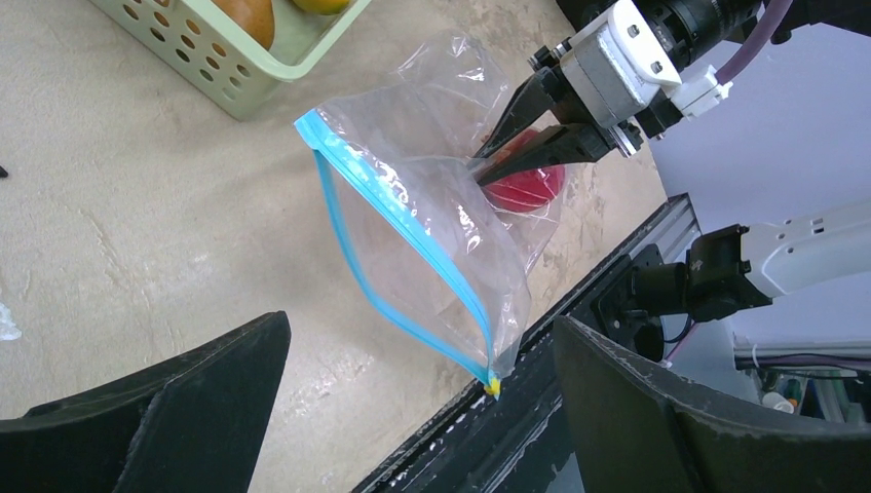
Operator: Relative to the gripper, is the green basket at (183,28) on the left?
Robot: Yes
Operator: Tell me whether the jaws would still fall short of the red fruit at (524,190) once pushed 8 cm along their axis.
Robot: Yes
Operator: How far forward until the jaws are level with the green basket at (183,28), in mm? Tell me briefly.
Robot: The axial distance from the jaws to the green basket at (183,28) is 152 mm.
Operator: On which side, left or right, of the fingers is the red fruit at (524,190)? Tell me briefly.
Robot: Measured against the claw, the red fruit at (524,190) lies right.
